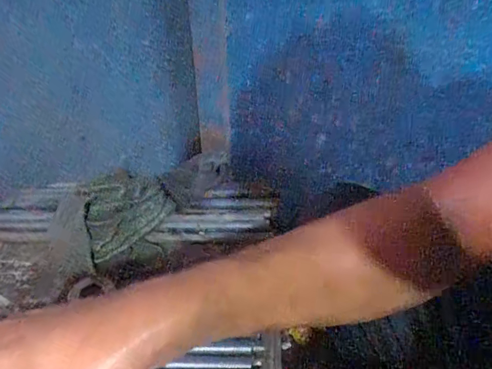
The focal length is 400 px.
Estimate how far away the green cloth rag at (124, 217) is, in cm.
41.9
